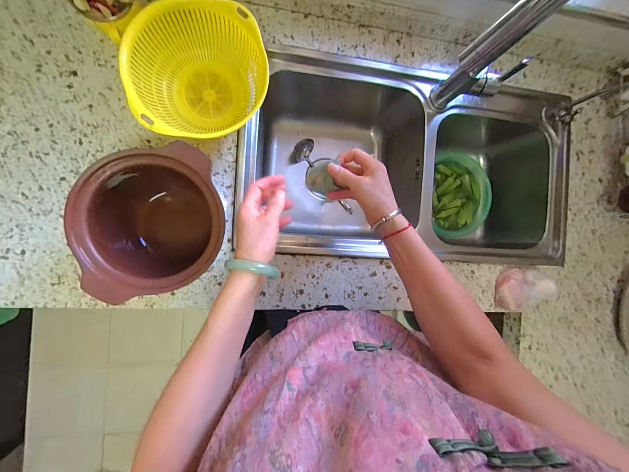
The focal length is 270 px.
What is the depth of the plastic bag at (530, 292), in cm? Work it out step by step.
Opposite edges: (494, 290), (558, 290)
Actual size ~ 13.5 cm
Size in pixels = 558 - 494 = 64 px
Depth = focal length * actual size / size in pixels = 270 * 13.5 / 64 = 57.0 cm
